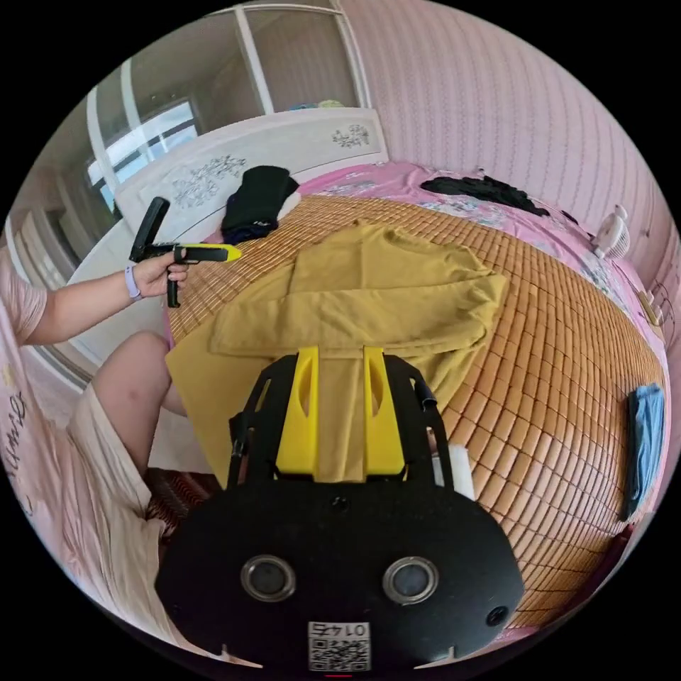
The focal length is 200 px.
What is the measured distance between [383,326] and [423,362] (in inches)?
3.48

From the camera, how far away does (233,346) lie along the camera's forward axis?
1.146ft

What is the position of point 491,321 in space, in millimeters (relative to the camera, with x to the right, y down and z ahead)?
(265, -44, 291)

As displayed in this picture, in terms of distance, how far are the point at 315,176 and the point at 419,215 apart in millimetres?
948

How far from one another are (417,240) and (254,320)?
436mm

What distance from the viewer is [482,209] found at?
0.568 meters

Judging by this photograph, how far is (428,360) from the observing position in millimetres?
276

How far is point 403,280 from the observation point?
1.248 feet

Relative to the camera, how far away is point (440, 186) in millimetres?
680

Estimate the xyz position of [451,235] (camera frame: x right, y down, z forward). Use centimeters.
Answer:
(31.1, -31.7, 46.3)

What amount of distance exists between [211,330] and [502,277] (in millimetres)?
650

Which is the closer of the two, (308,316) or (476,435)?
(476,435)

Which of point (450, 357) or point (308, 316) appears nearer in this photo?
point (450, 357)

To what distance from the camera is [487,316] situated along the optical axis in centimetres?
29.0

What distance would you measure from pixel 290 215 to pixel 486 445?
0.963 meters

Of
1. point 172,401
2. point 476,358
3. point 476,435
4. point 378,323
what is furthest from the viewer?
point 172,401

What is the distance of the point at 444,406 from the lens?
0.765ft

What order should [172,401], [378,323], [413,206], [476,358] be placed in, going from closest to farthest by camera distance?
[476,358] < [378,323] < [172,401] < [413,206]

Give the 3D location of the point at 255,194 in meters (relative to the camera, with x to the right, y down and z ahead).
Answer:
(-0.338, -0.596, 0.597)

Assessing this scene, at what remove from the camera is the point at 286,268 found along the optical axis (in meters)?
0.467

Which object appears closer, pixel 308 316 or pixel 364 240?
pixel 308 316

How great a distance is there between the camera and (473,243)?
428 mm

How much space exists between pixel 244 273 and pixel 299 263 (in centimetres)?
17.4
